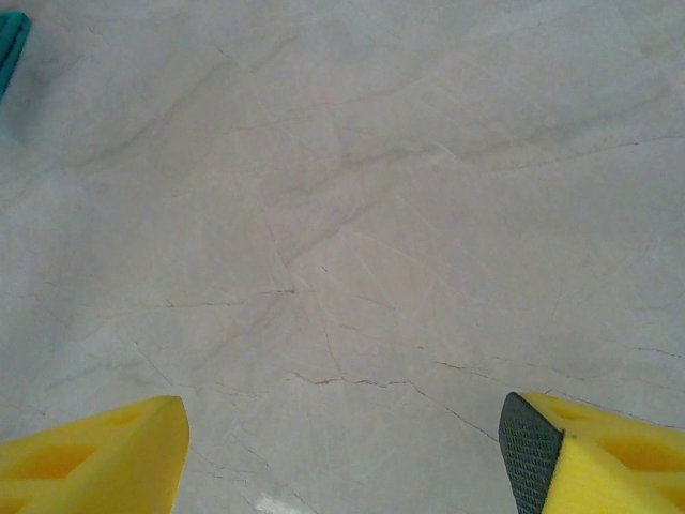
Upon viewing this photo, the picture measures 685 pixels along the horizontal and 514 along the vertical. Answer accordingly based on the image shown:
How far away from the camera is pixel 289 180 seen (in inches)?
10.20

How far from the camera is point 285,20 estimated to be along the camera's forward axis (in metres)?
0.290

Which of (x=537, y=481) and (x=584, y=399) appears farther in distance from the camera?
(x=584, y=399)

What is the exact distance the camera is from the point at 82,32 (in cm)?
41.2

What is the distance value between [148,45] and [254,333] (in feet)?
0.908

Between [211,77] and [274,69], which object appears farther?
[211,77]

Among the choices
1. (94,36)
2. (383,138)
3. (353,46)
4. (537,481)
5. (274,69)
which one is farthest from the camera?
(94,36)

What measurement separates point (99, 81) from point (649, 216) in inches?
16.90

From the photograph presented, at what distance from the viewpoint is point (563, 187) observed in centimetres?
18.9

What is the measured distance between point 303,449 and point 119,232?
0.218 meters

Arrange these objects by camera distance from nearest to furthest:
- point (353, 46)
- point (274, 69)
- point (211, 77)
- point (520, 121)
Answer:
point (520, 121)
point (353, 46)
point (274, 69)
point (211, 77)

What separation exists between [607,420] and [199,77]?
13.07 inches

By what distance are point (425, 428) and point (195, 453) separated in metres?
0.140

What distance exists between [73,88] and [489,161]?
39.7 cm

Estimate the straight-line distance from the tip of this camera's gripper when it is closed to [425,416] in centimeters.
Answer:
11.6

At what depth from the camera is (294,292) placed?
9.43 inches

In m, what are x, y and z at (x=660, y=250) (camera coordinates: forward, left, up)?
(0.168, -0.131, 0.003)

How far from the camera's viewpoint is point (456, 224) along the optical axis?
0.207 metres

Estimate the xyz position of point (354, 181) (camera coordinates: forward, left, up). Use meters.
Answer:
(0.238, -0.010, 0.044)

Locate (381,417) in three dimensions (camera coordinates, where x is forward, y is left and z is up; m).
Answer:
(0.203, -0.021, -0.077)

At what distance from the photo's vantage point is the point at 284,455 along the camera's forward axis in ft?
0.726

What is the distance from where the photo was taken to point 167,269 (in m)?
0.290

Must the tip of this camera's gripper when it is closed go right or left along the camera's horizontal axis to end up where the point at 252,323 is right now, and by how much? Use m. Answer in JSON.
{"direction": "left", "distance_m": 0.052}

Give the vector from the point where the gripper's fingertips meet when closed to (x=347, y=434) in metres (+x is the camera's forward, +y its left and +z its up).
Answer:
(0.116, -0.003, -0.053)

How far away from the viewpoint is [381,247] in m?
0.222

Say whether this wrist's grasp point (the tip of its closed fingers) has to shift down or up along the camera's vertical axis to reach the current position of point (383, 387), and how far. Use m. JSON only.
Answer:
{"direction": "down", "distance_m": 0.028}

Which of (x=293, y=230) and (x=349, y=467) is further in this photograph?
(x=293, y=230)
